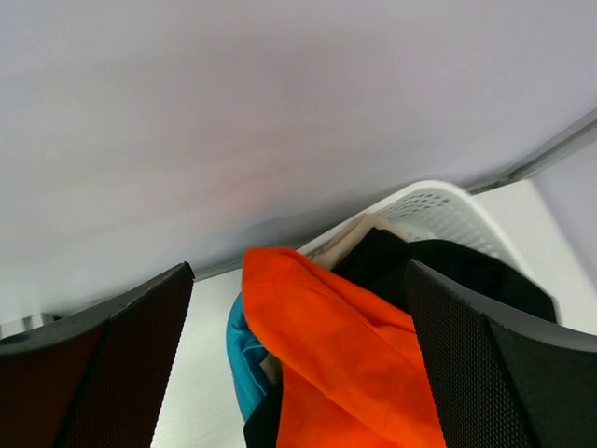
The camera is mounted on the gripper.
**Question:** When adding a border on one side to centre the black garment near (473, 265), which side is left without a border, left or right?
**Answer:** left

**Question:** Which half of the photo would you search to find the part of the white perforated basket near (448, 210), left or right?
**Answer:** right

